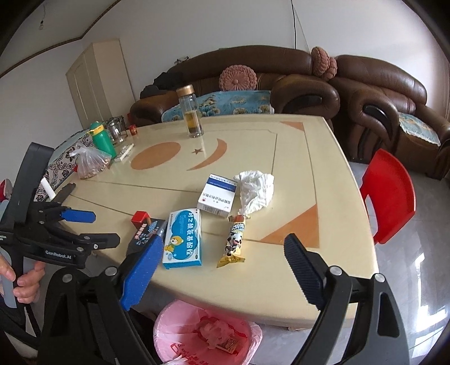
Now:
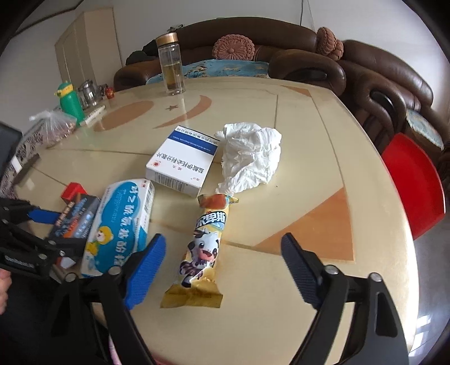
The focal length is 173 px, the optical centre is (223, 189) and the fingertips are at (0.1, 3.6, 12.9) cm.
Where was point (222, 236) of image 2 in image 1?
[243, 235]
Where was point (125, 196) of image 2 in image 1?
[186, 219]
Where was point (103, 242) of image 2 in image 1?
[176, 244]
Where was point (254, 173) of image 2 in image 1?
[258, 202]
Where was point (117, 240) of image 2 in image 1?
[186, 242]
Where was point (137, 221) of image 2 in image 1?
[197, 231]
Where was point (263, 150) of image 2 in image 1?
[263, 189]
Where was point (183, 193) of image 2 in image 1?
[219, 215]
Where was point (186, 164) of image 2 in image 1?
[220, 199]
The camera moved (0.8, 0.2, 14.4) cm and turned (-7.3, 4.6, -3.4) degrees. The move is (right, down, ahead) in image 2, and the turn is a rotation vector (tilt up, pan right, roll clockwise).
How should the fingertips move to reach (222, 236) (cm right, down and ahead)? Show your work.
In image 1: (243, 235)
Lens distortion: too large to triangulate
Estimated depth ≈ 15.0 cm
Right of the camera = (x − centre x) × depth / focal length = (222 − 223) × 15.0 / 173 = -0.1 cm
Down from the camera = (y − centre y) × depth / focal length = (236 − 189) × 15.0 / 173 = 4.1 cm
Offset = (right, down, depth) − fingertips = (-0.1, 4.1, 15.0) − (0.1, 3.6, 12.9) = (-0.2, 0.5, 2.1) cm
Would closing now pinch that exact spot? no
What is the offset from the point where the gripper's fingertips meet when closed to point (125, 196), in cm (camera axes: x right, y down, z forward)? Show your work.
In image 1: (186, 219)
Lens distortion: too large to triangulate
Estimated depth ≈ 15.8 cm
Right of the camera ≈ -10.0 cm
Down from the camera ≈ 0.7 cm
Offset = (right, down, depth) − fingertips = (-10.0, 0.7, 15.8) − (0.1, 3.6, 12.9) = (-10.1, -2.9, 2.9) cm
Would closing now pinch that exact spot? no
